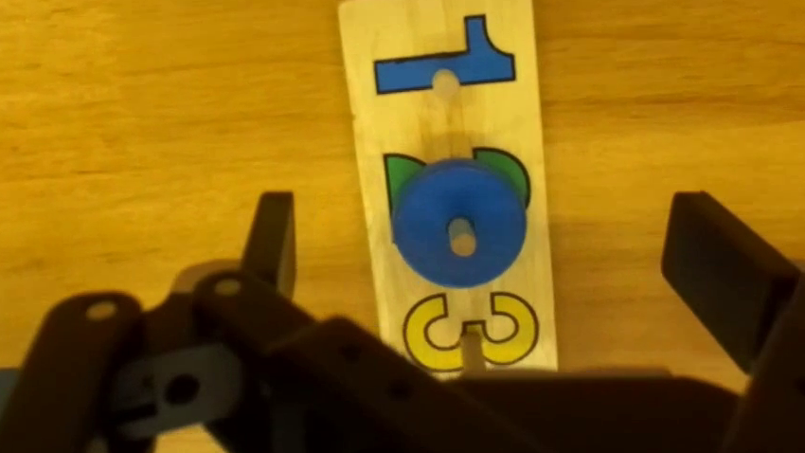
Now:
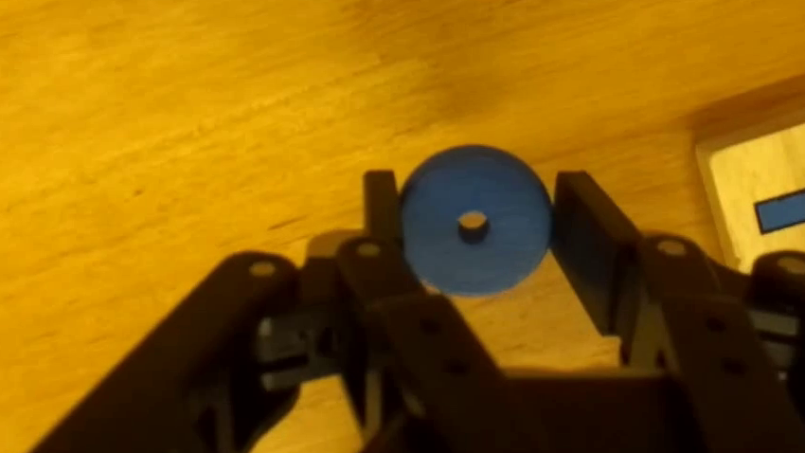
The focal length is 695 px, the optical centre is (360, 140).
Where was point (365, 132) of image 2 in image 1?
[24, 2]
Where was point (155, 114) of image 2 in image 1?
out of view
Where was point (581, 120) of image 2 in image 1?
[231, 34]
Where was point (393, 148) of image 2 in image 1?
[51, 24]
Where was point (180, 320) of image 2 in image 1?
on the gripper
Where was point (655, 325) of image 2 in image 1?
on the gripper
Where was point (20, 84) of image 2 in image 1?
out of view
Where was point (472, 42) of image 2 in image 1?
out of view
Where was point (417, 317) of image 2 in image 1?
on the gripper
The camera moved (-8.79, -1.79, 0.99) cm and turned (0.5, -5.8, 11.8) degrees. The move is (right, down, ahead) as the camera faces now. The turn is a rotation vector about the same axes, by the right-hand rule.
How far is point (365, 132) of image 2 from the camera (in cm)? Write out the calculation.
Match in image 1: (24, 2)
Lens distortion: small
With the camera's turn undone = (24, 2) rotated by (-0.5, 5.8, -11.8) degrees = (88, 75)
Shift in x = 88 - 365 = -277 px
Pixels from centre = 88 - 360 = -272 px
Depth = (focal length · move right - pixels from centre · move ahead) / shift = (695 · (-8.79) - (-272) · 0.99) / (-277) = (-6109.05 - (-269.28)) / (-277) = -5839.77 / (-277) = 21.1 cm
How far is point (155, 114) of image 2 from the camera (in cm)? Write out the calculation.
Match in image 1: out of view, so can't triangulate
Depth ≈ 21.7 cm
